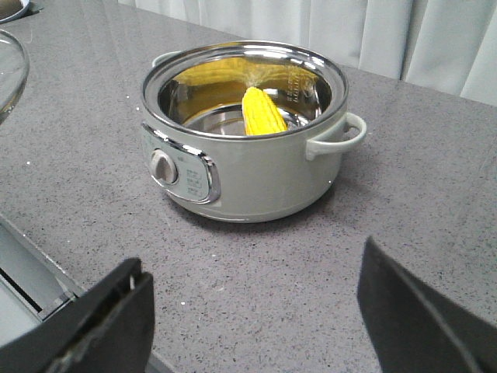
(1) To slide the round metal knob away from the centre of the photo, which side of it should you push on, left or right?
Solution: right
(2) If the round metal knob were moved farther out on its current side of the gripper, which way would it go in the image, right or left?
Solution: left
